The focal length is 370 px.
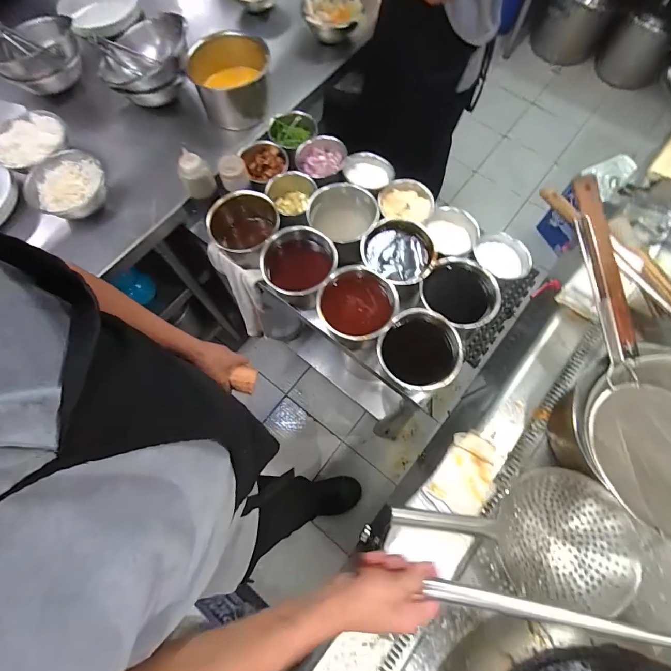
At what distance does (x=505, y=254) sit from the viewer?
81.0cm

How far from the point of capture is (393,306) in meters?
0.743

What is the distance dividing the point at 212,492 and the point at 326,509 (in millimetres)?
1138

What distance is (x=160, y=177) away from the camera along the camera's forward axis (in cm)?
90.9

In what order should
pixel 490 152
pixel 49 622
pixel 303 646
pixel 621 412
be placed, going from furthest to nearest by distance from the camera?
pixel 490 152, pixel 621 412, pixel 303 646, pixel 49 622

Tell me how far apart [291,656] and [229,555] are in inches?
8.49

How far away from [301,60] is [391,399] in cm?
107.5

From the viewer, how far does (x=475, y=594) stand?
445 mm

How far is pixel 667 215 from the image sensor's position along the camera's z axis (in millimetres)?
937

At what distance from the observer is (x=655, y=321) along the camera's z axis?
0.845 m

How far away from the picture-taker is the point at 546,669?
55.6cm

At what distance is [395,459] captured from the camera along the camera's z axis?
1.470 m

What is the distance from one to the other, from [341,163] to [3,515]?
90.1cm

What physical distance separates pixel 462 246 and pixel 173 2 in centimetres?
129.8

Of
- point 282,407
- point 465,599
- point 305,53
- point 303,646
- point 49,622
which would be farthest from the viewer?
point 282,407

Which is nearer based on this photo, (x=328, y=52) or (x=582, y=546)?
(x=582, y=546)

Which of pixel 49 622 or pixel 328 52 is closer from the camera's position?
pixel 49 622

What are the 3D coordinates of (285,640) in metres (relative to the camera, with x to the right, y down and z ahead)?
(-0.054, 0.331, 0.398)

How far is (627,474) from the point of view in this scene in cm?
57.4

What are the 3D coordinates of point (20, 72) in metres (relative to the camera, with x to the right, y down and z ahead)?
(-0.784, -0.654, 0.913)

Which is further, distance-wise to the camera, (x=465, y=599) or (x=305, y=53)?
(x=305, y=53)

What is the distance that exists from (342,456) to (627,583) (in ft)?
3.264

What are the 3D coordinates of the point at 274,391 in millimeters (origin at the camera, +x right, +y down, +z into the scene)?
(-265, 242, 1586)
